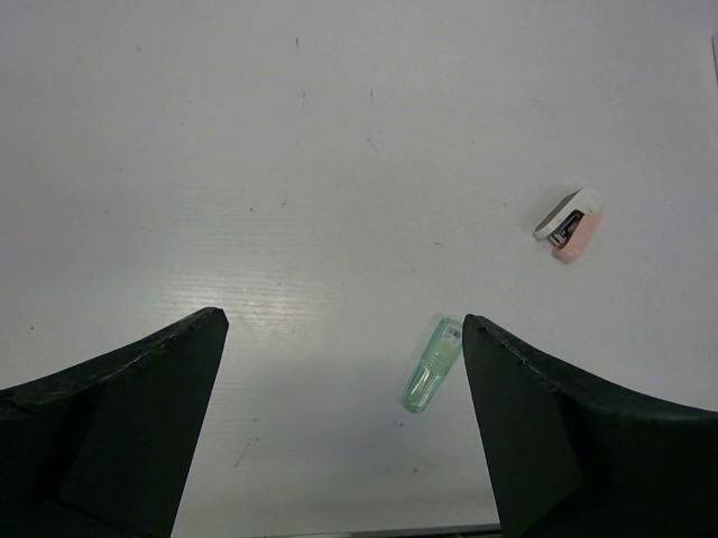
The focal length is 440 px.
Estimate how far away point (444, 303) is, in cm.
38.9
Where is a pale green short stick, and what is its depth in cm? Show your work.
Position in the image: (432, 364)
Opposite edges: (411, 412), (458, 320)
Apparent size = sqrt((458 - 411)**2 + (412 - 320)**2) = 103 px
True size ~ 8.7 cm
Depth = focal length * true size / apparent size = 440 * 8.7 / 103 = 37.2 cm
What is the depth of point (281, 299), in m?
0.370
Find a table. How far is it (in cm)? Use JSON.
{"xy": [337, 135], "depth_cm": 40.1}
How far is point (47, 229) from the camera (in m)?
0.354
